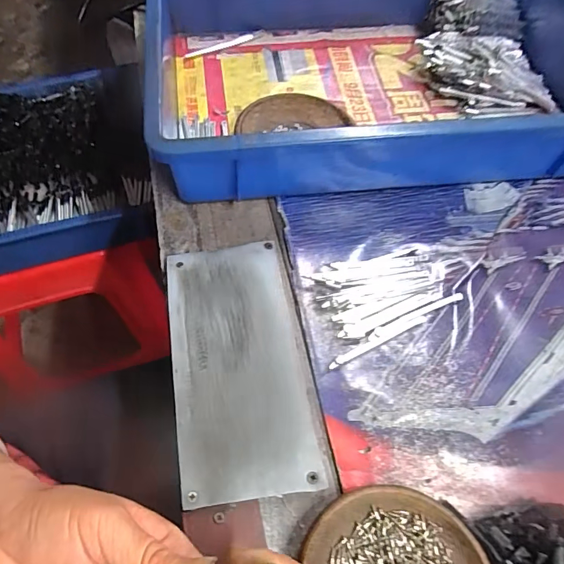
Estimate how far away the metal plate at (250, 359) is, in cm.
31.4
